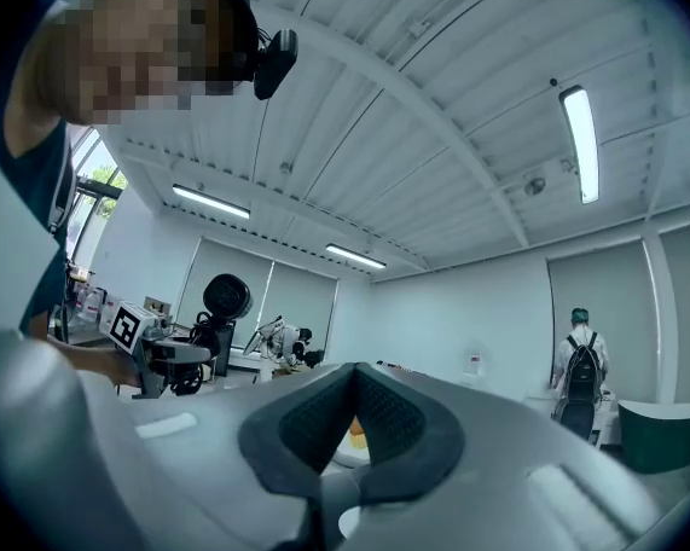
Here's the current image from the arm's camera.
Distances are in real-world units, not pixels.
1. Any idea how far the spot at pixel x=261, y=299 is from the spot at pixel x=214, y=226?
2.0 m
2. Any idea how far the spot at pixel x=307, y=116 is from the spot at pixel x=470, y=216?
2.2 m
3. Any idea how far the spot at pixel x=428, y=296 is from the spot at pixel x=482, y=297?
1.1 m
